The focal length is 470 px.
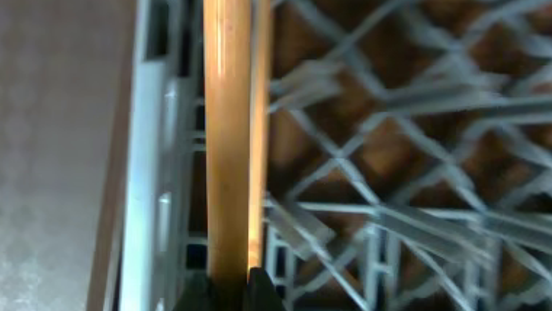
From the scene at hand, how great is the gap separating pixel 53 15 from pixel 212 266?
0.634ft

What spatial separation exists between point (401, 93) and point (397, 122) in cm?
1.5

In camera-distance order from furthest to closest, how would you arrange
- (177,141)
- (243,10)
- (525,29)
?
(525,29) → (177,141) → (243,10)

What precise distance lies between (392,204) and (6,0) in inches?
8.65

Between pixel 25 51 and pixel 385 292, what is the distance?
0.22 meters

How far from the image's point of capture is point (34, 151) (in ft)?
0.74

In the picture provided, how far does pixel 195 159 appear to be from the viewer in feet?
0.76

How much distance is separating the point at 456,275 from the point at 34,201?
0.21 meters

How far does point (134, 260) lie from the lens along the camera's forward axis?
0.472ft

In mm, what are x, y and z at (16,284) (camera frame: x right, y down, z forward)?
(-132, 66, 227)

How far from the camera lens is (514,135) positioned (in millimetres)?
249

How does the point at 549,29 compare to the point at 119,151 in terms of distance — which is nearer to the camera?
the point at 119,151

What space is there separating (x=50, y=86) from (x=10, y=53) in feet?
0.09

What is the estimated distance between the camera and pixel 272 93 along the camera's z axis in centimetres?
23.1

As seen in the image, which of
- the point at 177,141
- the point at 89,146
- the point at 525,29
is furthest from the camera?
the point at 525,29

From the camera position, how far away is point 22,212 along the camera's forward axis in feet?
0.74

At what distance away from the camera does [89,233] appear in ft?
0.76

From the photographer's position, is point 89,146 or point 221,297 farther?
point 89,146

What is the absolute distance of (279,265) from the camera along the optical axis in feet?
0.77

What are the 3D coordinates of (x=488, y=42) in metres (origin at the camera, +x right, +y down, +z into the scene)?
(0.108, -0.058, 0.253)

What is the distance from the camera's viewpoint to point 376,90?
9.31 inches

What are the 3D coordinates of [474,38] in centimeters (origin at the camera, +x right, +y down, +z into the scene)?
(10.0, -6.0, 25.2)
